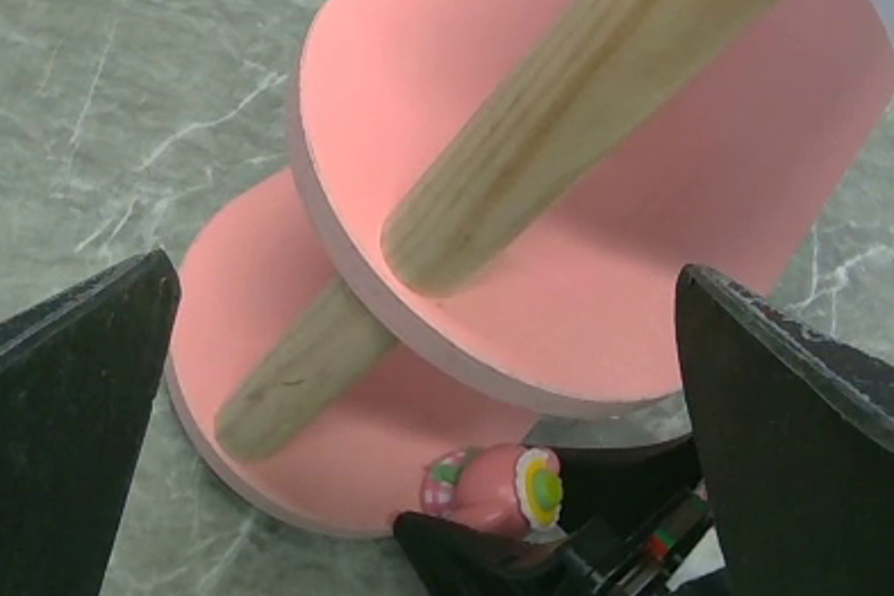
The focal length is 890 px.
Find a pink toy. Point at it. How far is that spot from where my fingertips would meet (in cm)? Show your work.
Where the fingertips would meet: pixel (420, 278), depth ≈ 14.9 cm
Pink toy: pixel (501, 490), depth ≈ 35.3 cm
Ahead = object depth - fingertip depth = 35.3 - 14.9 = 20.4 cm
Right of the fingertips ≈ 2.4 cm
Down from the fingertips ≈ 10.9 cm
Straight-line distance = √(ahead² + right² + down²) = √(20.4² + 2.4² + 10.9²) = 23.3 cm
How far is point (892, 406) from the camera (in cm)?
8.5
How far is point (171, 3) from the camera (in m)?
0.513
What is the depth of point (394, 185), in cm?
26.2
